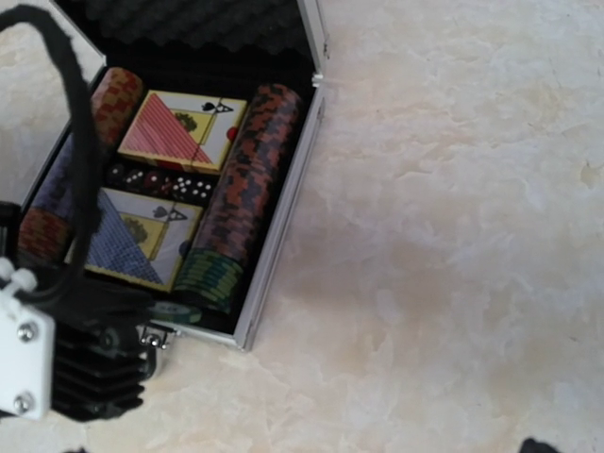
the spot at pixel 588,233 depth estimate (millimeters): 315
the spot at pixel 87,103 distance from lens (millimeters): 121
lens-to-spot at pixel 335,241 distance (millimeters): 337
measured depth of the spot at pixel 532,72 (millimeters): 383
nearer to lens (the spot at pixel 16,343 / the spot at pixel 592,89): spot at pixel 16,343
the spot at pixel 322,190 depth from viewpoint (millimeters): 356
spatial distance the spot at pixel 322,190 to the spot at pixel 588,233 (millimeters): 198
